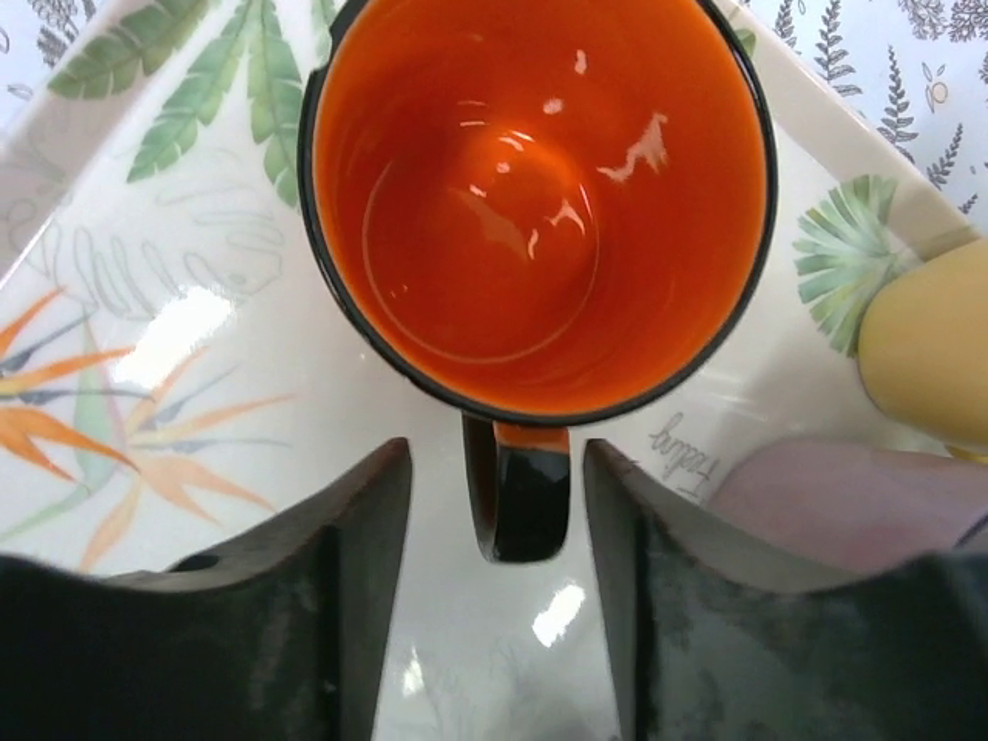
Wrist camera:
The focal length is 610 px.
(1) Would the horizontal pixel coordinate of the centre be larger than that of the leaf-print tray at column 176, row 338?
Options: no | yes
Solution: yes
(2) Which half of the picture would contain the part of the leaf-print tray at column 176, row 338, left or right, after a flip that keeps the left and right edges where they are?
Options: left | right
Solution: left
